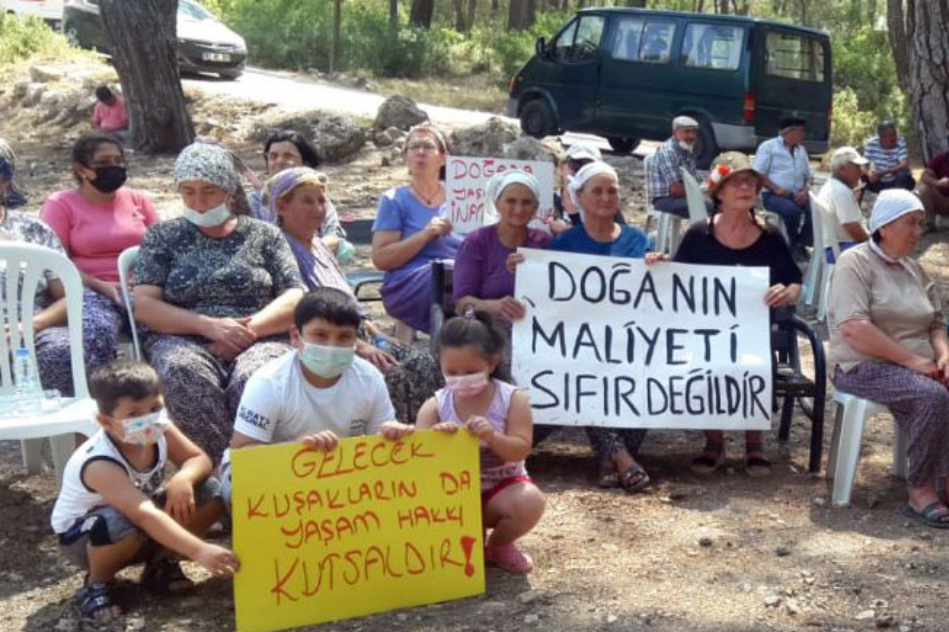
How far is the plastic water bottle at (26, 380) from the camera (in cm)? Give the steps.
Endpoints: (24, 346), (31, 413)
Physical size ≈ 25.3 cm
Size in the image = sqrt((31 - 24)^2 + (413 - 346)^2) = 67 px
Focal length ≈ 1310 px
Distance = focal length * physical size / size in the image = 1310 * 25.3 / 67 = 494.7 cm
